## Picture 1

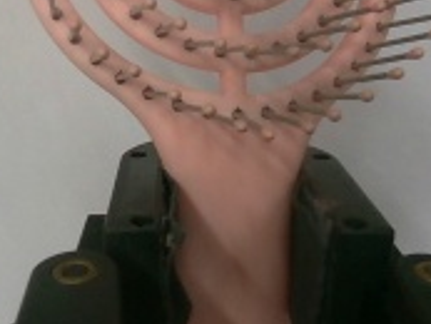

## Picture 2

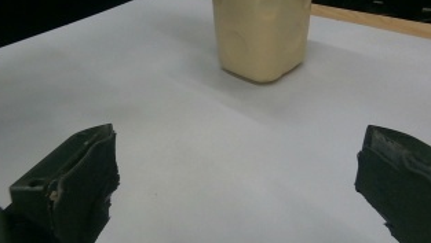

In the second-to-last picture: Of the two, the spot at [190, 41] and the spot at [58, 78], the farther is the spot at [58, 78].
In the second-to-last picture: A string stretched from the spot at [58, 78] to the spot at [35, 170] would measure 1.3 inches.
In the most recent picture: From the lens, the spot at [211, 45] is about 16.4 inches away.
